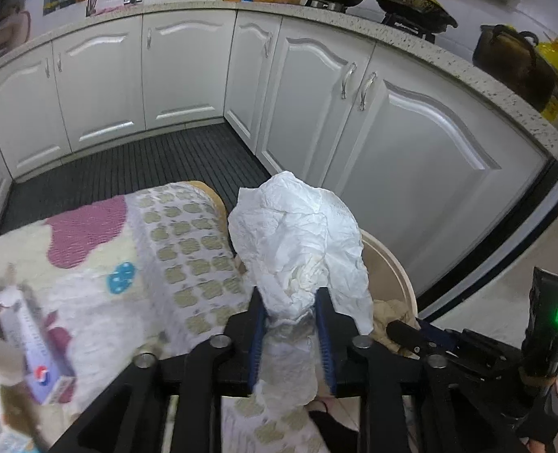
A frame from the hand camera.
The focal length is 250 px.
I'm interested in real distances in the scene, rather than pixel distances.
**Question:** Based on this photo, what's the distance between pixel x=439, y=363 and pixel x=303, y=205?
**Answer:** 4.0 inches.

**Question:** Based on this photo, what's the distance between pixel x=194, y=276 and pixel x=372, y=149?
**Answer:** 20.8 inches.

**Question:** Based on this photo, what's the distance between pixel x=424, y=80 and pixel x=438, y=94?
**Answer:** 1.7 inches.

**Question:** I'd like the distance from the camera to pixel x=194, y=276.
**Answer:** 8.5 inches.

